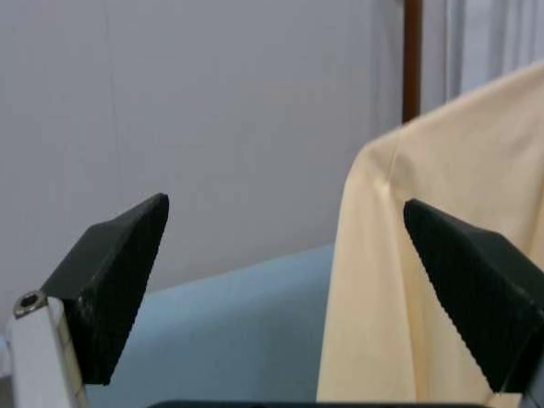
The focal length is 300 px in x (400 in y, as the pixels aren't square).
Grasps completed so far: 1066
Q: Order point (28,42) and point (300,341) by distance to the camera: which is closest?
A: point (28,42)
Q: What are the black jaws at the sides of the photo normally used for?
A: Gripping and holding objects
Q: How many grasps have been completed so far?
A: 1066 grasps
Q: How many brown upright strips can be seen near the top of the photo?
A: One
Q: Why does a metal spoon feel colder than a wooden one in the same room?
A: Metal conducts heat away from your hand faster than wood does.
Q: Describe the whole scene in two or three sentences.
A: A gripper with black fingers is in the foreground, facing a light-blue surface and a draped piece of cream-coloured fabric. Behind them is a plain pale backdrop, with a brown upright strip and some whitish vertical folds towards the top right.
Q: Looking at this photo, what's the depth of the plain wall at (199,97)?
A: about 620 millimetres
